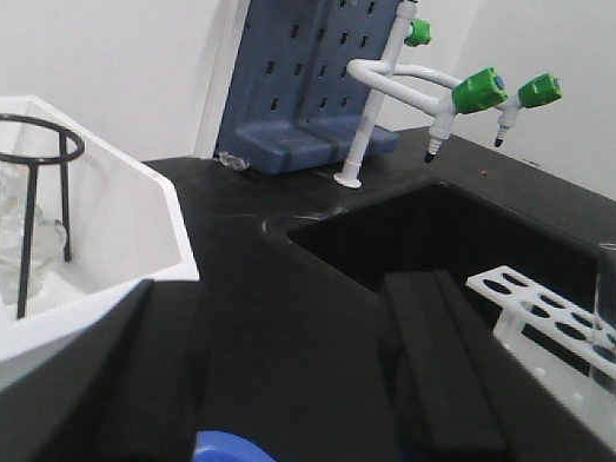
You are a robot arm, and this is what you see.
From the camera, which is not to the left of the other, the test tube or the green knob? Answer: the test tube
Which way should the camera turn, left or right, for the green knob to still be visible after whatever is at the centre of the current view has left the frame? Answer: right
Suppose the image is cut in two down the middle and only the right piece is saved. Is the test tube in the saved piece? Answer: yes
If the test tube were picked up and set down right beside the green knob, would it have moved mostly away from the camera or toward the camera? Answer: away from the camera
